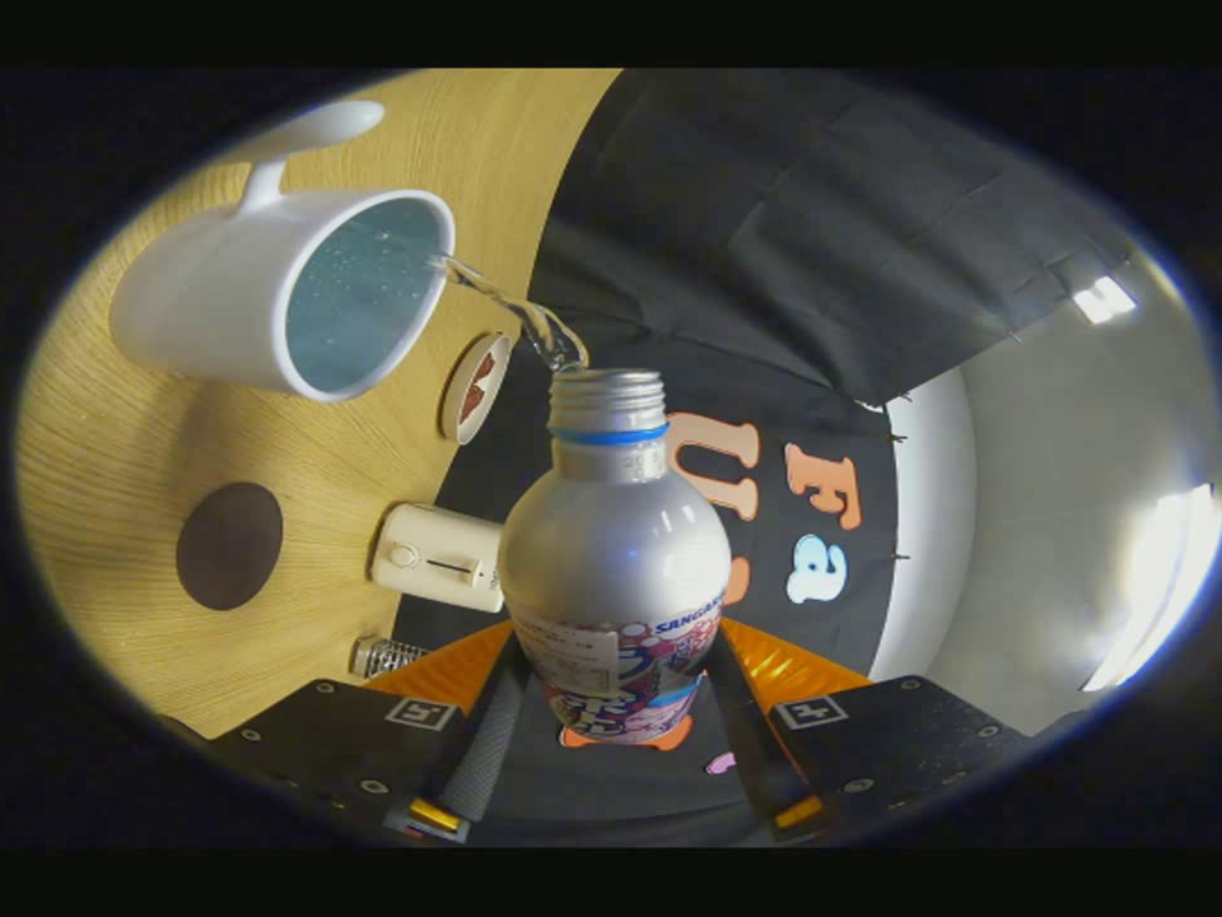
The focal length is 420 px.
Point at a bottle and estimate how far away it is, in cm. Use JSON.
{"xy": [615, 549], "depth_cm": 9.2}
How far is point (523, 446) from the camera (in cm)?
81.4
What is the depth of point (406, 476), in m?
0.486
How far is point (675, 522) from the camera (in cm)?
9.7
